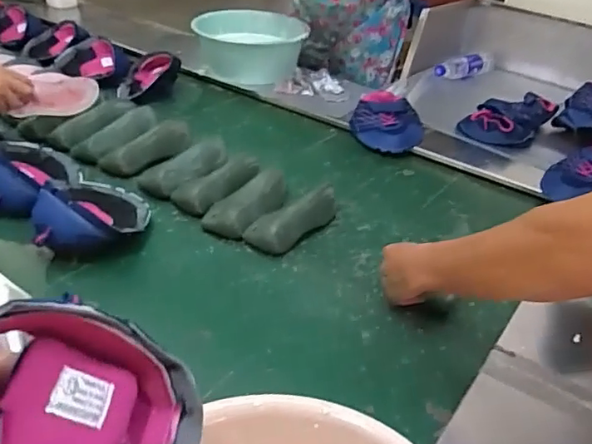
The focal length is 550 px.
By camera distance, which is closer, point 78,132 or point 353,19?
point 78,132

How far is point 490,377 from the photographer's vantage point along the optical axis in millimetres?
665

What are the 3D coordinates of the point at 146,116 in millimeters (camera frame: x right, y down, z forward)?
(-314, -222, 1181)

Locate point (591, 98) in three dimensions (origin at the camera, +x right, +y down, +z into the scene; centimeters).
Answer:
(70.6, -29.6, 126.5)

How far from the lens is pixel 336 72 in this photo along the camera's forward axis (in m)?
1.670

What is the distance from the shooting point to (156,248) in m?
0.897

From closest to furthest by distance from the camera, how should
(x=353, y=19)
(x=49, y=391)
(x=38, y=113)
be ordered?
(x=49, y=391)
(x=38, y=113)
(x=353, y=19)

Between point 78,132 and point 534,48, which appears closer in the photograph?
point 78,132

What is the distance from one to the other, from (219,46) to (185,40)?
15.57 inches

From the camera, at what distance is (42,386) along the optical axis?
0.973 ft

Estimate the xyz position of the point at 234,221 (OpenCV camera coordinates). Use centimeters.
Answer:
(-10.2, -0.1, 91.8)

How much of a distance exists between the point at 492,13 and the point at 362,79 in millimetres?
455

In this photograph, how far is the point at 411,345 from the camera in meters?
0.737

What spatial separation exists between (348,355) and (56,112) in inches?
32.41

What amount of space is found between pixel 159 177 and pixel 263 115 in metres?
0.478

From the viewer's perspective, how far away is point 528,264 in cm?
50.3

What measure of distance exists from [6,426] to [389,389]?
0.477 m

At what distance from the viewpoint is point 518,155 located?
1.242 meters

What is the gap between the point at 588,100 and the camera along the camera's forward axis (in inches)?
49.93

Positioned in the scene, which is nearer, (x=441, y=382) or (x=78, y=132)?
(x=441, y=382)

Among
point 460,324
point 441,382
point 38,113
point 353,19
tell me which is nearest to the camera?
point 441,382

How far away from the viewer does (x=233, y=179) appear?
100.3 centimetres

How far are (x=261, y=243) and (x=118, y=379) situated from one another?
563mm
